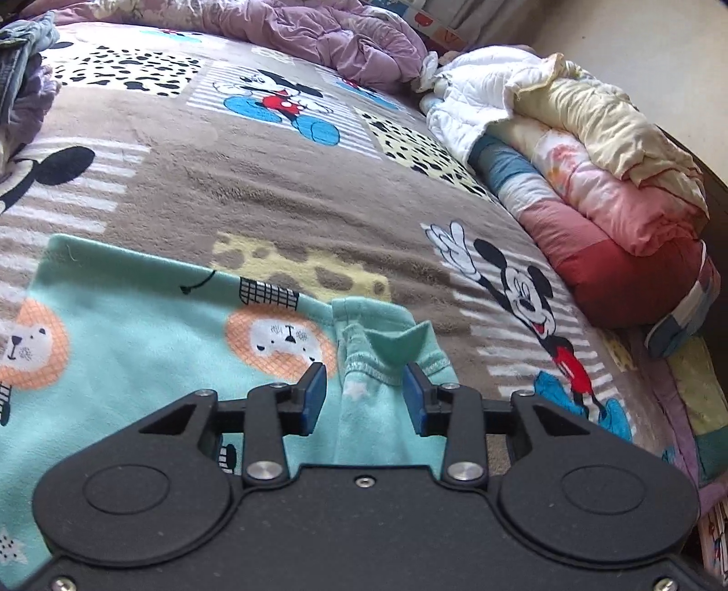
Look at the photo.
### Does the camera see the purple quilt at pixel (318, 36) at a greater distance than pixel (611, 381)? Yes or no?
yes

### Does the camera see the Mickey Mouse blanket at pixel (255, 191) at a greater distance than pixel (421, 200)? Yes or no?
no

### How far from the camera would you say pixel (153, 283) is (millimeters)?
157 mm

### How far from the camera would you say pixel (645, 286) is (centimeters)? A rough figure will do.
46 cm

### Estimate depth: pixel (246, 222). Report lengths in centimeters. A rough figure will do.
24 cm

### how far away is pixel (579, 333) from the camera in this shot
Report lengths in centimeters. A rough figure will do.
43 cm

